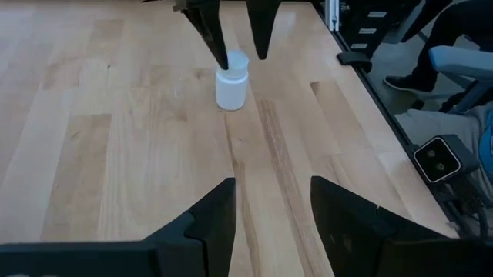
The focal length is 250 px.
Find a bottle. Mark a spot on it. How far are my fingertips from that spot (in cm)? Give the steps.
Where the fingertips would meet: at (271, 185), depth: about 11.0 cm
Bottle: at (232, 78), depth: about 29.8 cm
Forward = object depth - fingertip depth = 29.8 - 11.0 = 18.8 cm
Right of the fingertips: about -3.0 cm
Down from the fingertips: about -9.5 cm
Distance = sqrt(forward^2 + right^2 + down^2) = sqrt(18.8^2 + (-3.0)^2 + (-9.5)^2) = 21.3 cm
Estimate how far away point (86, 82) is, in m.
0.339
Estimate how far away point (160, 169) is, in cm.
27.8
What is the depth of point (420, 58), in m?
1.542
